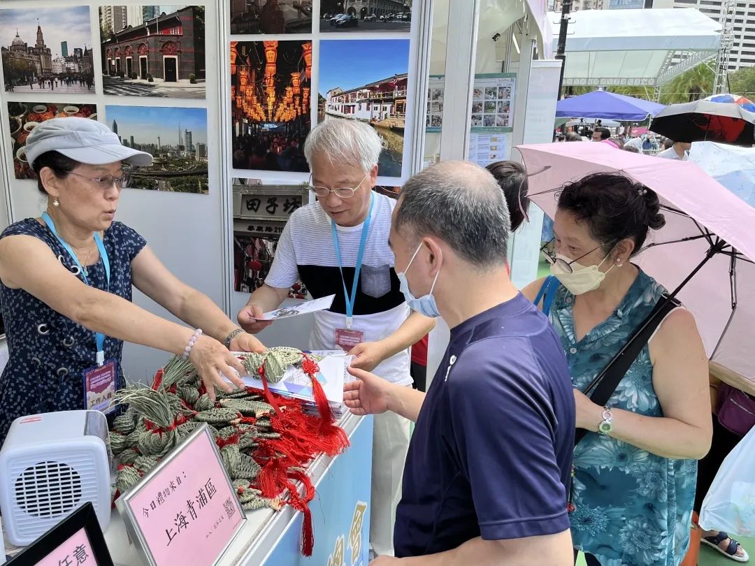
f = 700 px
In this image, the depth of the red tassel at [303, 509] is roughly 128 cm.
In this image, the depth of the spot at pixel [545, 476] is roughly 96 cm.
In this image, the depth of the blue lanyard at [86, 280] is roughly 154 cm.
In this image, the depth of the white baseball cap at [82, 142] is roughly 150 cm.
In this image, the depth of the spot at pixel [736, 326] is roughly 148 cm.
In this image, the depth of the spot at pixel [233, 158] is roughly 211 cm.
